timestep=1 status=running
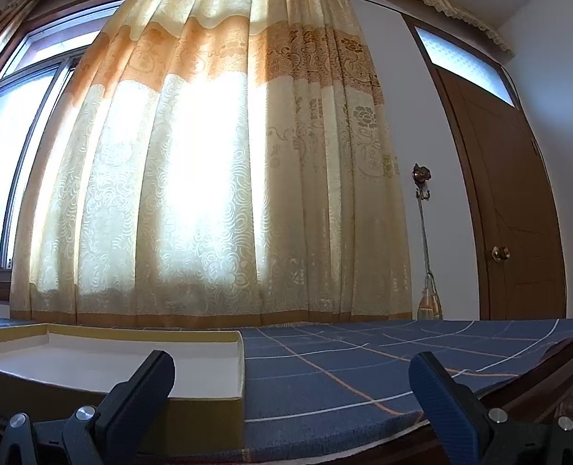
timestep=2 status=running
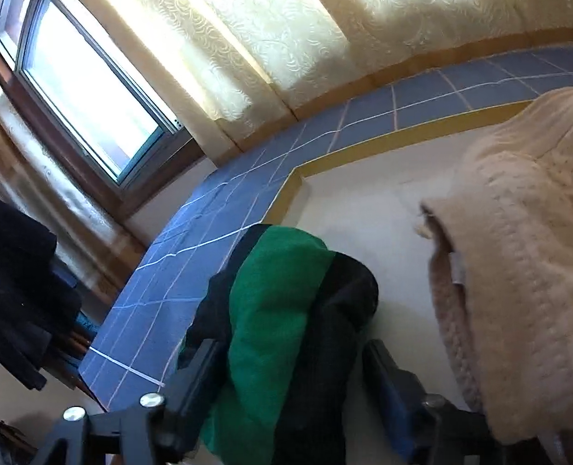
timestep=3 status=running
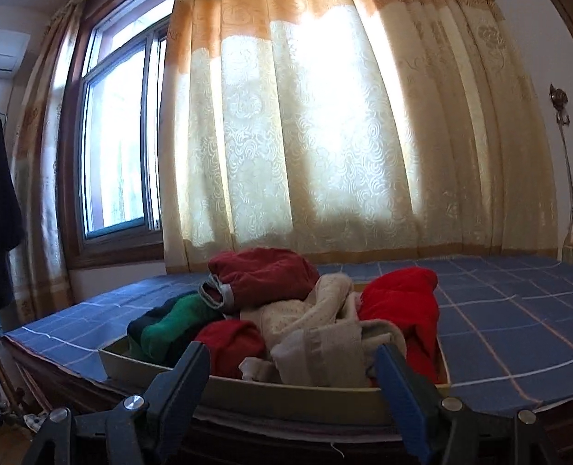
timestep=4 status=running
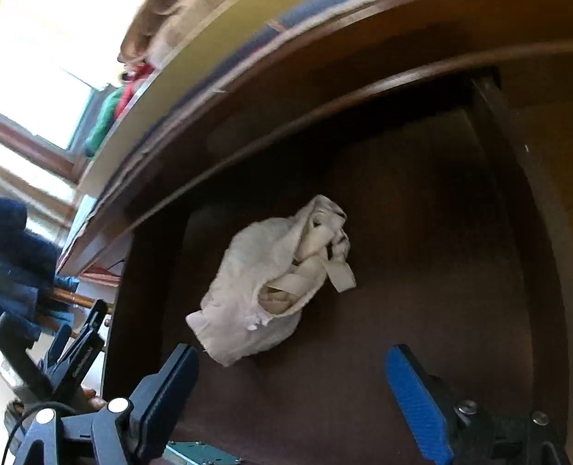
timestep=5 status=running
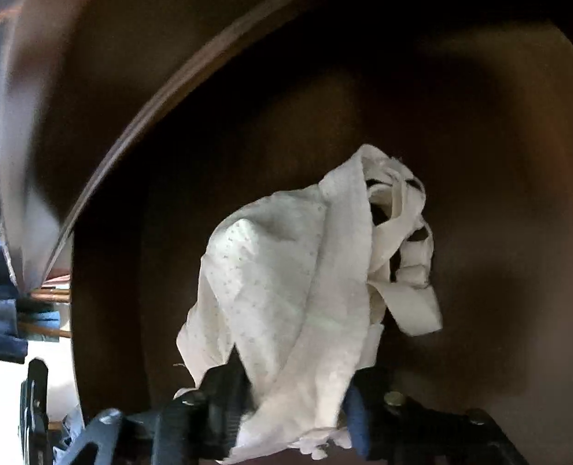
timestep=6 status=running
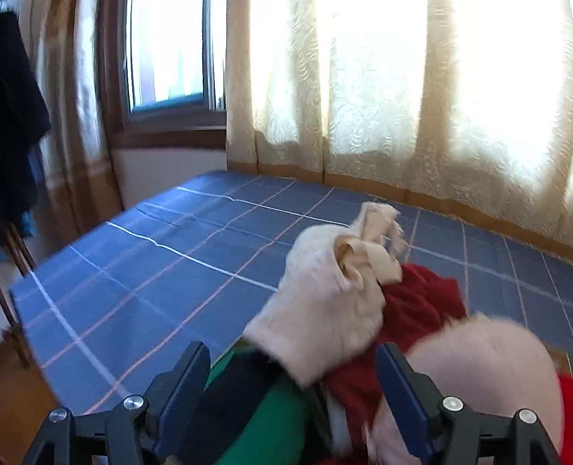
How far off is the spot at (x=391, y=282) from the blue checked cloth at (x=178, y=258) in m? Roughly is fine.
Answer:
0.28 m
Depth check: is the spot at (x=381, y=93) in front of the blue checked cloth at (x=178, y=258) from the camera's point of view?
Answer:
nope
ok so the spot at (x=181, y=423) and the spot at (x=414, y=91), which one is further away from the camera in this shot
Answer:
the spot at (x=414, y=91)
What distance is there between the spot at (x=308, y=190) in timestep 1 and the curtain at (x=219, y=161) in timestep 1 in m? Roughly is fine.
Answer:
0.24 m
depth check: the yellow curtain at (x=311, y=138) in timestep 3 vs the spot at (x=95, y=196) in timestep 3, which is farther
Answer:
the spot at (x=95, y=196) in timestep 3
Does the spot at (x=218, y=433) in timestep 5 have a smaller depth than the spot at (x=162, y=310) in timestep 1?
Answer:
yep
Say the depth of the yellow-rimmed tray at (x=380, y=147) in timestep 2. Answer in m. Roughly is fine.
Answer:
0.23 m
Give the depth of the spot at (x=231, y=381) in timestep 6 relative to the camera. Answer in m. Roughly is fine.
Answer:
0.15 m
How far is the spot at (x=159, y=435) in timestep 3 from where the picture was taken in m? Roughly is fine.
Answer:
0.06 m
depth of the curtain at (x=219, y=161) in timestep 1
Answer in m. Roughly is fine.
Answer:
0.69 m
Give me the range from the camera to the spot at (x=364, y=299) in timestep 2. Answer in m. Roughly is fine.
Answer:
0.11 m
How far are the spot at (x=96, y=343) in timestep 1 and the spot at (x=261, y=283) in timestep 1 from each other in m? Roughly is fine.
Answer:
0.42 m
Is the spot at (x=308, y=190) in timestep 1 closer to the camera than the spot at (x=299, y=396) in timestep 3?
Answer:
nope
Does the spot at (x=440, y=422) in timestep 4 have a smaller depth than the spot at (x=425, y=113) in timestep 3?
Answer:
yep
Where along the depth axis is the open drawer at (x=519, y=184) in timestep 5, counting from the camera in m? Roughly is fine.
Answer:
0.09 m
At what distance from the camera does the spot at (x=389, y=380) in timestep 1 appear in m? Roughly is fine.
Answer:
0.20 m
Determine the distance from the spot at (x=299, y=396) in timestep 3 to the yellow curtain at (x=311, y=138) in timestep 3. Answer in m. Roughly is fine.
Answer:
0.63 m
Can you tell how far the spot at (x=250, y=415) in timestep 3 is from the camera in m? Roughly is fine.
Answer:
0.16 m
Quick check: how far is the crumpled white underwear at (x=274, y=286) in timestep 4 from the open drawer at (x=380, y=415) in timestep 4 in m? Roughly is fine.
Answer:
0.12 m
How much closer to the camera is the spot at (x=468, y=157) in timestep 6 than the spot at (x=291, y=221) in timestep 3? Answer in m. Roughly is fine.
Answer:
0.32 m
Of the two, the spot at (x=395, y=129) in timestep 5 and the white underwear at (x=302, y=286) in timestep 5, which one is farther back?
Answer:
the spot at (x=395, y=129) in timestep 5
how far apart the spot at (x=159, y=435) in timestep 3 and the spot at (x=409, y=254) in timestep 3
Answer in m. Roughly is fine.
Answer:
0.68 m
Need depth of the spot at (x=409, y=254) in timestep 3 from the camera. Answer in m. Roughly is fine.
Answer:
0.65 m
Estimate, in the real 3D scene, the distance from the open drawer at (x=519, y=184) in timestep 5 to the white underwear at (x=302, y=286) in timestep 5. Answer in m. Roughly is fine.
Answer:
0.10 m
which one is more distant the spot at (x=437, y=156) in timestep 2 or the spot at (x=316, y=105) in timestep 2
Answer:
the spot at (x=316, y=105) in timestep 2
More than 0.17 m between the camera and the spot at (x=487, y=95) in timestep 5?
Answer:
nope
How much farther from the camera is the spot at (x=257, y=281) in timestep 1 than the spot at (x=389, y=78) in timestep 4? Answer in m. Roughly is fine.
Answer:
0.54 m
